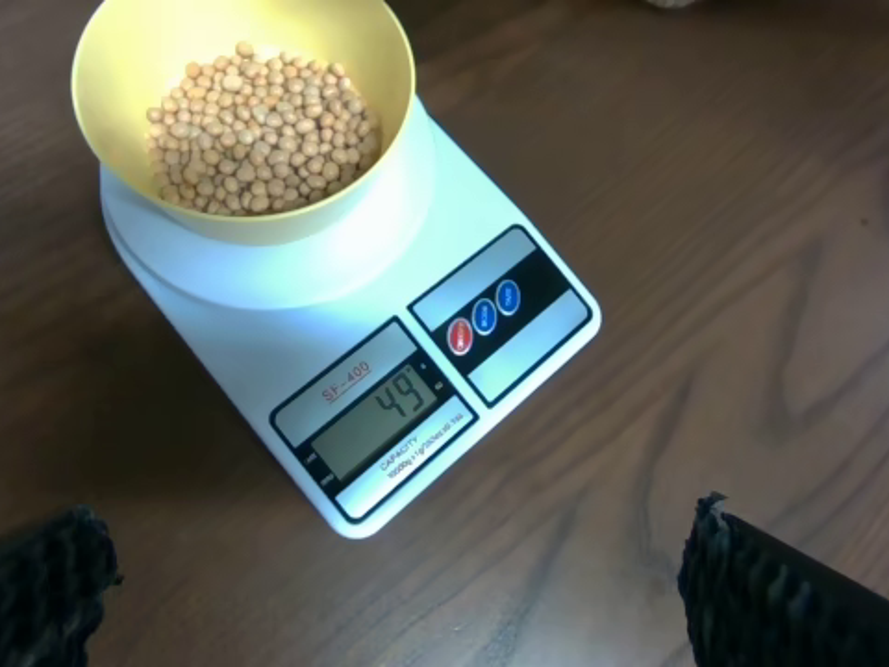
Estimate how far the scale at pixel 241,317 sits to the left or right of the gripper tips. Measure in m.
Left: 0.065 m.

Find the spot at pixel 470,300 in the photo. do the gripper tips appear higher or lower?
Lower.

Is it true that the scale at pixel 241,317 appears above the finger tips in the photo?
Yes.

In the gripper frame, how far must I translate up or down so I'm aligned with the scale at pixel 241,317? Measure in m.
Down: 0.030 m.

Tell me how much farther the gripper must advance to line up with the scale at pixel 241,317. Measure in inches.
Around 6.0 in.

